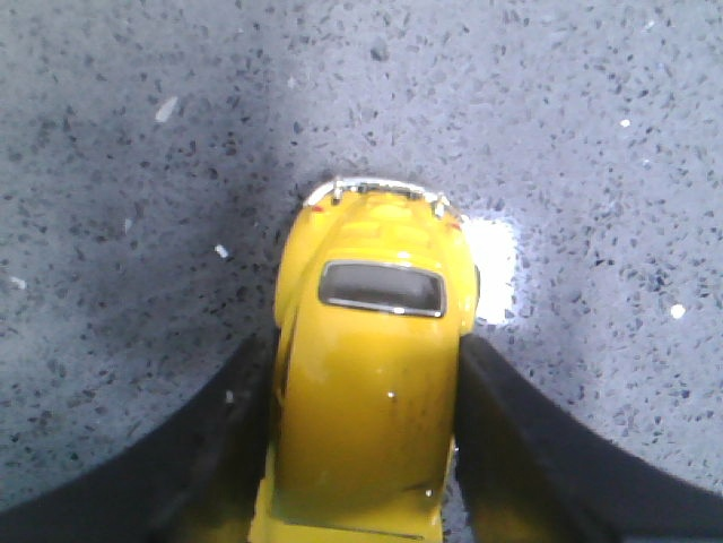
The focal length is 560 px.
i need the depth for the spot at [197, 97]
[a] 19.7 cm
[b] 13.3 cm
[c] 9.0 cm
Answer: b
please estimate depth for the spot at [434, 101]
[a] 21.3 cm
[b] 13.5 cm
[c] 8.6 cm
[d] 5.4 cm
Answer: b
Compared with the spot at [16, 138], is the spot at [401, 401] farther from the camera?
[a] Yes
[b] No
Answer: b
distance camera the spot at [391, 25]
[a] 24.8 cm
[b] 13.4 cm
Answer: b
What is the depth value of the spot at [142, 362]?
[a] 4.0 cm
[b] 13.7 cm
[c] 7.4 cm
[d] 2.2 cm
Answer: b
If I drew a straight line from the spot at [45, 339] to the spot at [16, 138], how long would it be?
[a] 4.8 cm
[b] 3.0 cm
Answer: a
Give me the range from the camera to the spot at [45, 339].
[a] 6.6 cm
[b] 13.6 cm
Answer: b
Compute the norm of the vector from the spot at [197, 97] to the spot at [401, 401].
[a] 8.6 cm
[b] 4.8 cm
Answer: a
